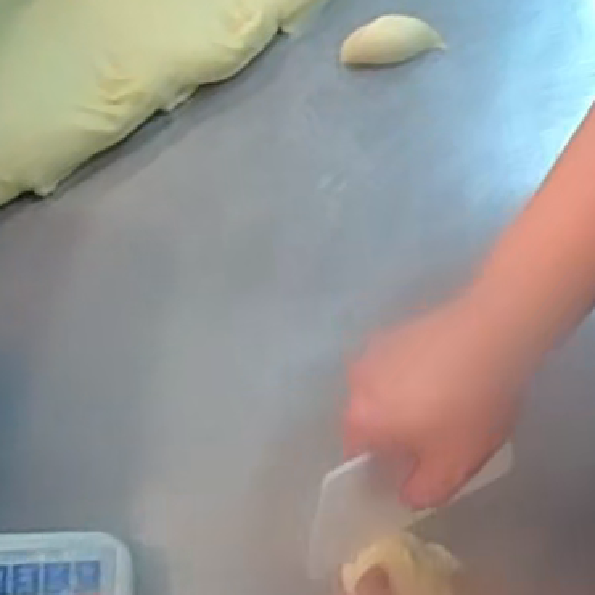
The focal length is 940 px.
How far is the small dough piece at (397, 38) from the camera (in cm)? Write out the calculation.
Edge pixels: (339, 57), (440, 35)
Physical span ≈ 7.3 cm
Apparent span = √((440 - 339)² + (57 - 35)²) = 103 px
Distance = focal length · physical span / apparent span = 940 · 7.3 / 103 = 66.6 cm
